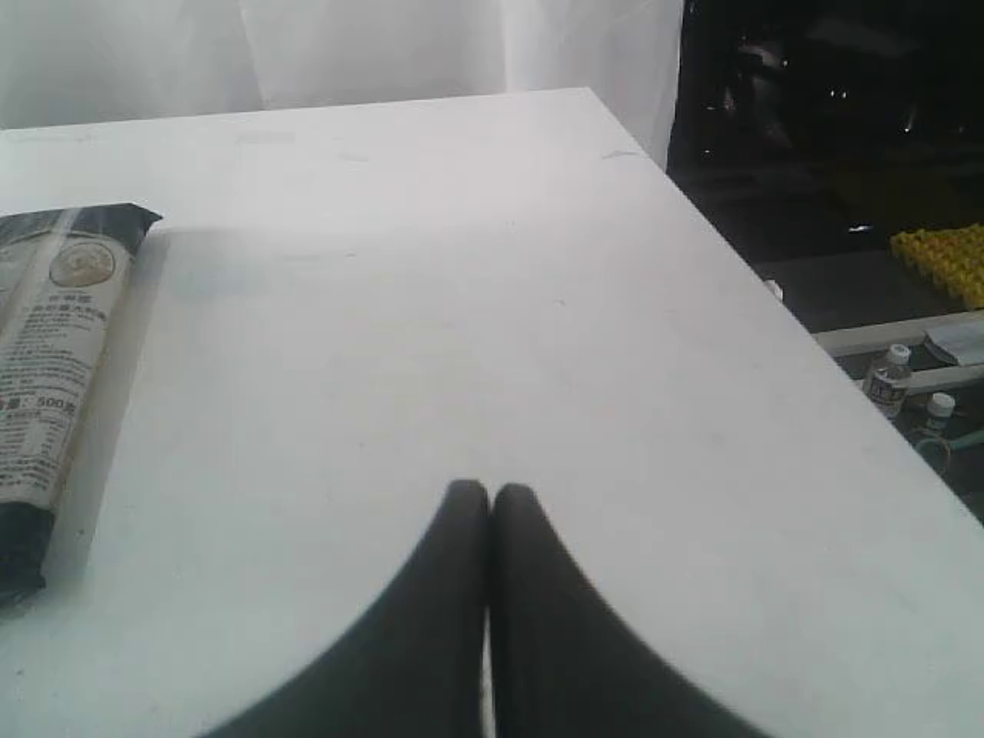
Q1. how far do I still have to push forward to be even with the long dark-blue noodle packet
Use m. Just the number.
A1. 0.313

